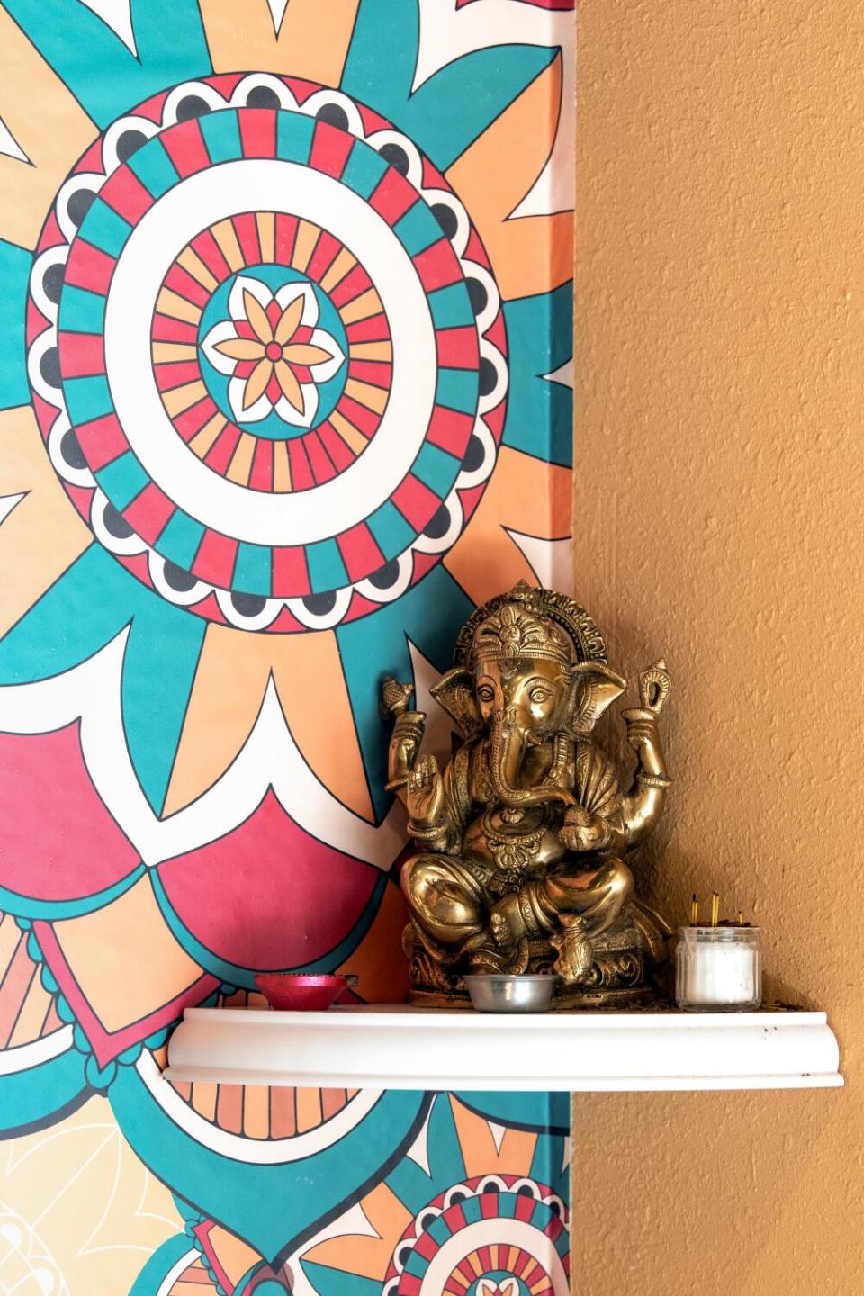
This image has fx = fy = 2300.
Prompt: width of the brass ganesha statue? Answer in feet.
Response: Probably around 0.6 ft.

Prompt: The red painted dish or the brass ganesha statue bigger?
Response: That would be the brass ganesha statue.

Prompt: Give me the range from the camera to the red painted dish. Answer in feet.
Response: About 5.1 ft.

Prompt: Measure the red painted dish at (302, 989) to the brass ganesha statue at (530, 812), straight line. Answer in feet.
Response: Around 0.7 ft, point to point.

